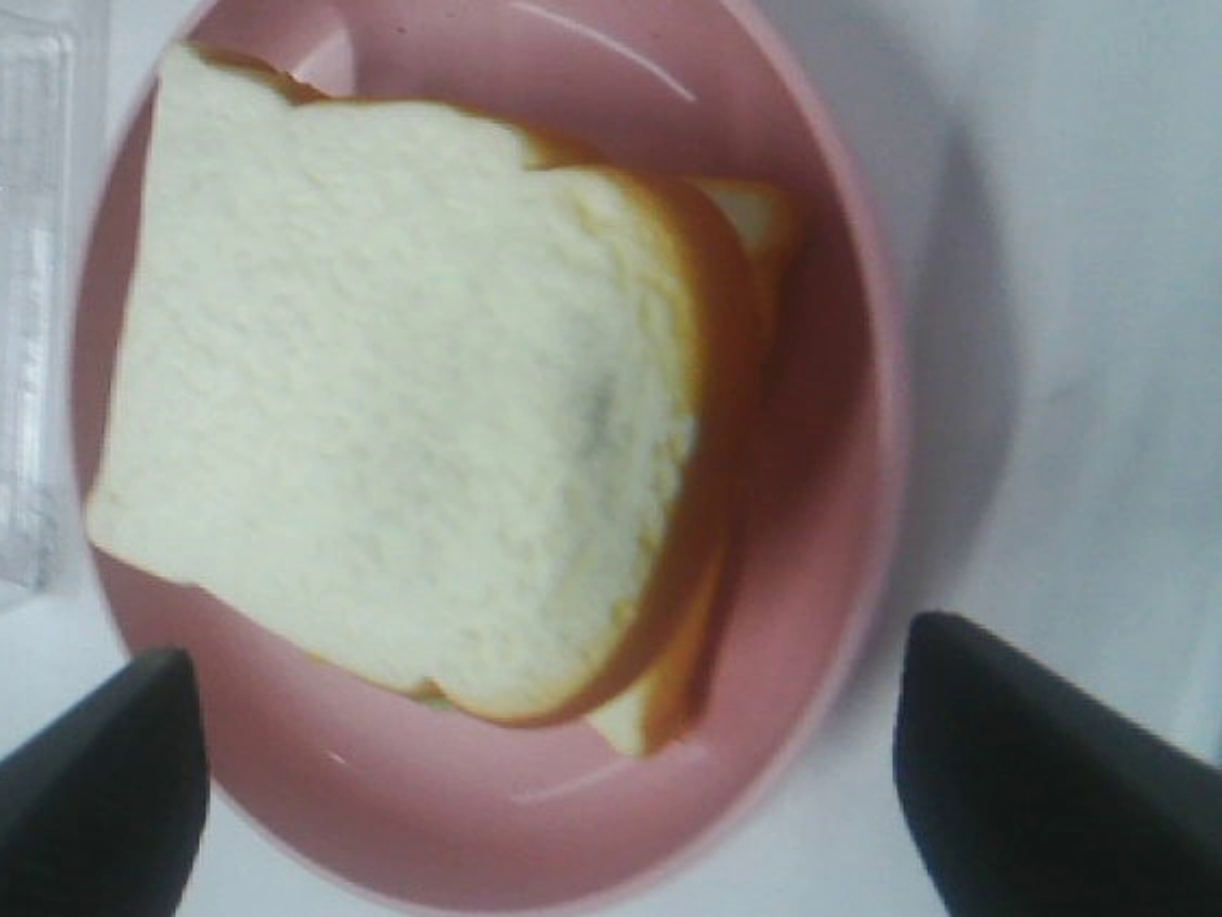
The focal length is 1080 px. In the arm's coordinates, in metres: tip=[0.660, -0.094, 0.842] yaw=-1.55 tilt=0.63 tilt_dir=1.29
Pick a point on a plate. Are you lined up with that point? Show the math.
Plate: at (445, 814)
Going straight down, the gripper lands at: (805, 531)
Error right in the picture ≈ -0.078 m
Error up in the picture ≈ -0.078 m
Picture right, in the arm's axes = (cos(yaw), sin(yaw)) = (cos(-1.55), sin(-1.55)) = (0.021, -1.000)
Picture up, in the arm's axes = (-sin(yaw), cos(yaw)) = (1.000, 0.021)
Move = error right × picture right + error up × picture up = -0.078 × (0.021, -1.000) + (-0.078) × (1.000, 0.021) = (-0.080, 0.076) m
New position = tip + move = (0.660, -0.094) + (-0.080, 0.076) = (0.580, -0.018) m
Distance to move = √((-0.080)² + 0.076²) = 0.110 m
Lined up (within 0.02 m)? 0.110 ≥ 0.02, so no
